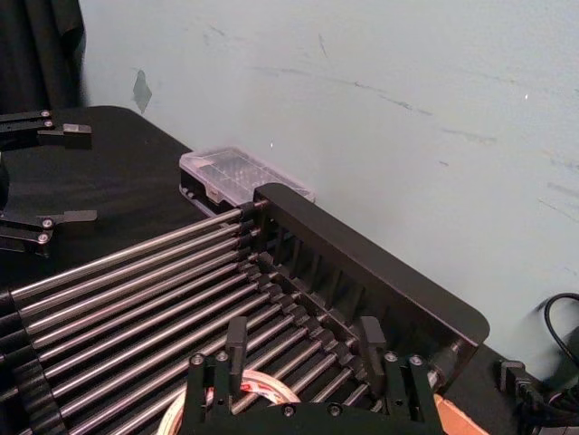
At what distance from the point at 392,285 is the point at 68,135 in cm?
25.6

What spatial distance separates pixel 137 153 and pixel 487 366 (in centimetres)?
52.7

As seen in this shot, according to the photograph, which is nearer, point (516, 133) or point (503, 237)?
point (516, 133)

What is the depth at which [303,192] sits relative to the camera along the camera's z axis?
1.378 ft

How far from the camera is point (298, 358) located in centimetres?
27.1

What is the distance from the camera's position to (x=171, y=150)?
22.41 inches

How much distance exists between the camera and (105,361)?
24.8 centimetres

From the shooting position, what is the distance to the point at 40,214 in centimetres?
39.3

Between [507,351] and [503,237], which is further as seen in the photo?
[507,351]

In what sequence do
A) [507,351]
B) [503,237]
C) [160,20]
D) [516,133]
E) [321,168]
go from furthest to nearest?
[160,20] → [321,168] → [507,351] → [503,237] → [516,133]

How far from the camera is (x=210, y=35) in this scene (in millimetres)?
475

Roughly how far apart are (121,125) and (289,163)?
1.199ft

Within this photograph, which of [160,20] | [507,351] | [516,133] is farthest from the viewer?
[160,20]

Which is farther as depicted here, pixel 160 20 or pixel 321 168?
pixel 160 20

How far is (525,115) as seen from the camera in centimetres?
24.9

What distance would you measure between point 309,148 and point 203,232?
169 millimetres

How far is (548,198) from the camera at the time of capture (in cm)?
25.5

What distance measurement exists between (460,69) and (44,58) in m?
0.857

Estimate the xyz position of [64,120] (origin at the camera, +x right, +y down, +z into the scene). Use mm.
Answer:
(-392, -176, 609)

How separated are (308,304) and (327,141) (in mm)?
176

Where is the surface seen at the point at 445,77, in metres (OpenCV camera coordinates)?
(0.122, -0.115, 0.280)

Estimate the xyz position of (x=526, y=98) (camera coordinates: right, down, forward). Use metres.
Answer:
(0.164, -0.087, 0.246)

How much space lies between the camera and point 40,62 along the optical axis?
0.765m
